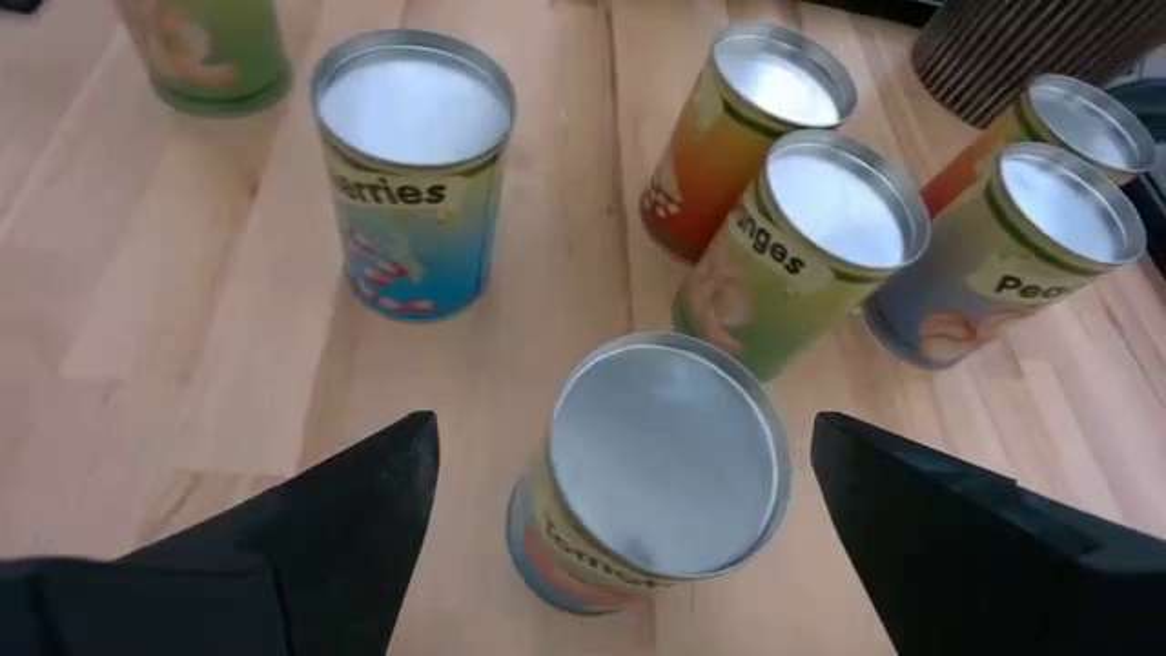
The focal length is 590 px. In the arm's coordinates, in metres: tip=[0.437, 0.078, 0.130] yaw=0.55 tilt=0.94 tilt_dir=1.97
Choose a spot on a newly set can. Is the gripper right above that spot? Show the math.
Newly set can: at (649, 498)
Where the gripper would land: (585, 502)
Gap right in the image ≈ 0.018 m
Gap up in the image ≈ 0.002 m
Image right, in the arm's axes = (cos(yaw), sin(yaw)) = (cos(0.55), sin(0.55)) = (0.853, 0.523)
Image up, in the arm's axes = (-sin(yaw), cos(yaw)) = (-0.523, 0.853)
Move = gap right · image right + gap up · image up = 0.018 · (0.853, 0.523) + 0.002 · (-0.523, 0.853) = (0.014, 0.011) m
Target = tip + move = (0.437, 0.078) + (0.014, 0.011) = (0.451, 0.089) m
Distance to move = √(0.014² + 0.011²) = 0.018 m
Lined up (within 0.02 m)? 0.018 < 0.02, so yes
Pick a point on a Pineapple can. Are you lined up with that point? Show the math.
Pineapple can: at (208, 42)
Where the gripper would land: (585, 502)
Gap right in the image ≈ -0.165 m
Gap up in the image ≈ 0.209 m
Image right, in the arm's axes = (cos(yaw), sin(yaw)) = (cos(0.55), sin(0.55)) = (0.853, 0.523)
Image up, in the arm's axes = (-sin(yaw), cos(yaw)) = (-0.523, 0.853)
Move = gap right · image right + gap up · image up = -0.165 · (0.853, 0.523) + 0.209 · (-0.523, 0.853) = (-0.250, 0.092) m
Target = tip + move = (0.437, 0.078) + (-0.250, 0.092) = (0.187, 0.170) m
Distance to move = √((-0.250)² + 0.092²) = 0.266 m
Lined up (within 0.02 m)? 0.266 ≥ 0.02, so no
